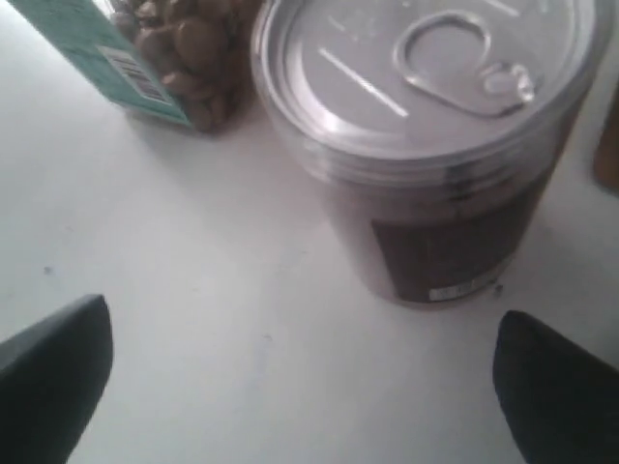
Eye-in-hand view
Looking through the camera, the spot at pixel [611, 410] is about 3.2 in away.
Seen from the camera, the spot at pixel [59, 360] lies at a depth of 3.8 in.
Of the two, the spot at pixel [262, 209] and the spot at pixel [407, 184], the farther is the spot at pixel [262, 209].
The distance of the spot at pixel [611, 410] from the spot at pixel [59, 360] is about 4.0 in.
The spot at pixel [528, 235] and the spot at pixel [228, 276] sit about 5.3 in from each other.
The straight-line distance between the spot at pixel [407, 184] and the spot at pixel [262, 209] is 5.9 in.
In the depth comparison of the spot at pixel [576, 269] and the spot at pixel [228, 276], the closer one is the spot at pixel [576, 269].
